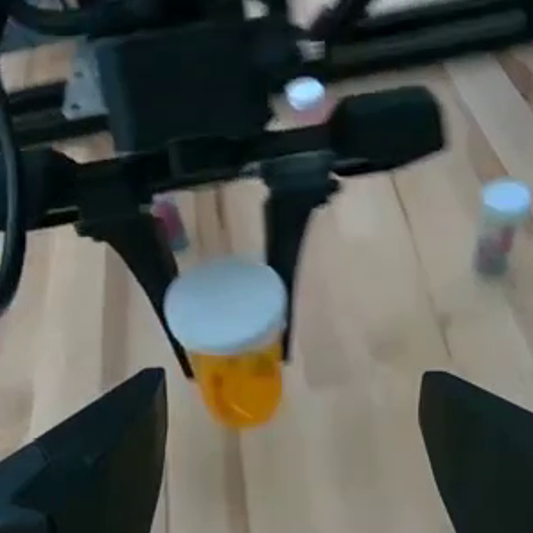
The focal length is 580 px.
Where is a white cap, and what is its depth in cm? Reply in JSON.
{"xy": [225, 302], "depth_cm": 21.2}
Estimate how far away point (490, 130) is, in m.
0.457
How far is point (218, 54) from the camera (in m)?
0.170
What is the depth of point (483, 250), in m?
0.365
